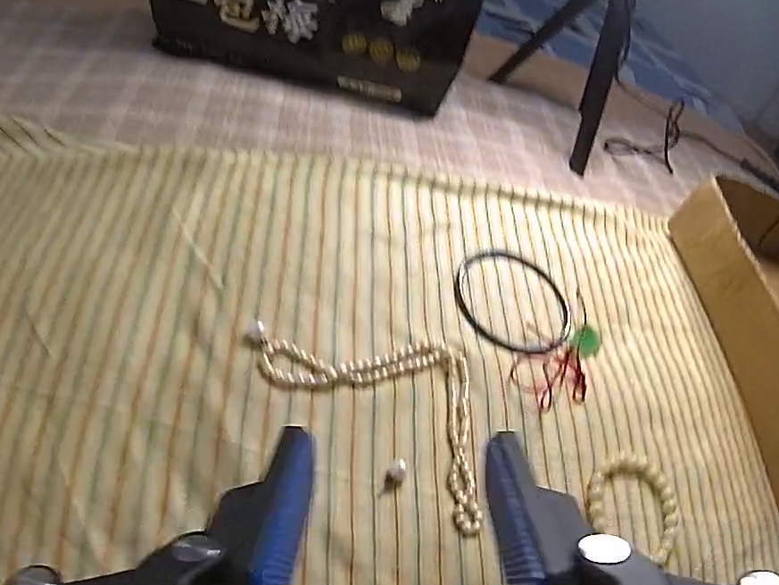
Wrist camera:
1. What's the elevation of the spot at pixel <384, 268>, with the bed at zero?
around 0 mm
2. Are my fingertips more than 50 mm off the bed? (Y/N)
Y
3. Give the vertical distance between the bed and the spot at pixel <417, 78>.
around 27 mm
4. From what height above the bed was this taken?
around 208 mm
